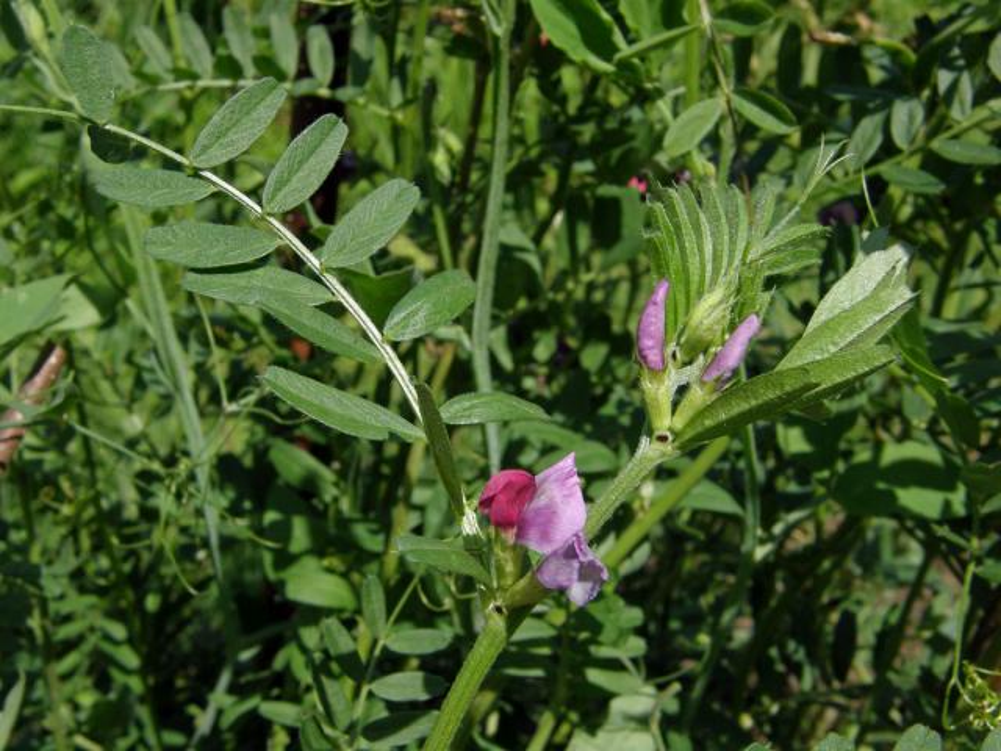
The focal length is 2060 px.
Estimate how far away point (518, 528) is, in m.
0.295
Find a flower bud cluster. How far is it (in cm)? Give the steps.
Location: (687, 354)
Edge pixels: (651, 427), (724, 288)
Apparent span = sqrt((724 - 651)^2 + (427 - 288)^2) = 157 px
Physical span ≈ 2.2 cm
Distance = focal length * physical span / apparent span = 2060 * 2.2 / 157 = 28.9 cm
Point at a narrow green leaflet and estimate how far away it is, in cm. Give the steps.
Location: (338, 407)
Edge pixels: (261, 376), (419, 438)
Apparent span = sqrt((419 - 261)^2 + (438 - 376)^2) = 170 px
Physical span ≈ 2.6 cm
Distance = focal length * physical span / apparent span = 2060 * 2.6 / 170 = 31.5 cm
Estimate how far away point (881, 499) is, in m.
0.443
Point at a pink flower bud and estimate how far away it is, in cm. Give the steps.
Location: (652, 329)
Edge pixels: (649, 368), (662, 279)
Apparent span = sqrt((662 - 649)^2 + (368 - 279)^2) = 90 px
Physical span ≈ 1.3 cm
Distance = focal length * physical span / apparent span = 2060 * 1.3 / 90 = 29.8 cm
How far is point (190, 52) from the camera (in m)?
0.471
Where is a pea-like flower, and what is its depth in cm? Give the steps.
Location: (548, 524)
Edge pixels: (512, 470), (593, 598)
Apparent span = sqrt((593 - 512)^2 + (598 - 470)^2) = 151 px
Physical span ≈ 2.1 cm
Distance = focal length * physical span / apparent span = 2060 * 2.1 / 151 = 28.6 cm
